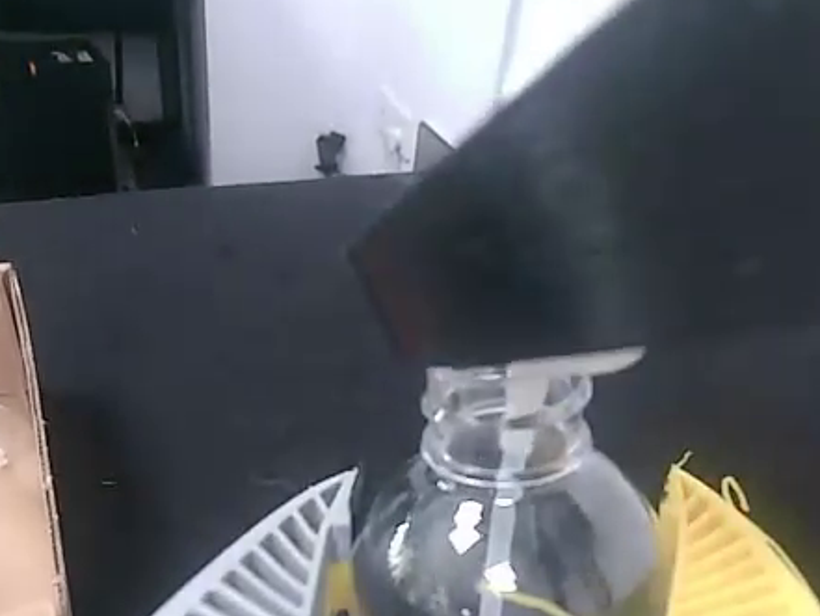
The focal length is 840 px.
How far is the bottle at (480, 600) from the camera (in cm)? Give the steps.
Physical size ≈ 3.9 cm
Opposite edges: (355, 608), (650, 590)
Size in the image = √((650 - 355)² + (608 - 590)²) = 296 px
Depth = focal length × physical size / size in the image = 840 × 3.9 / 296 = 11.1 cm
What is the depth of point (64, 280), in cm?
41.0
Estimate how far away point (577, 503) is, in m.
0.108
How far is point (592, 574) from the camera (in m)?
0.106
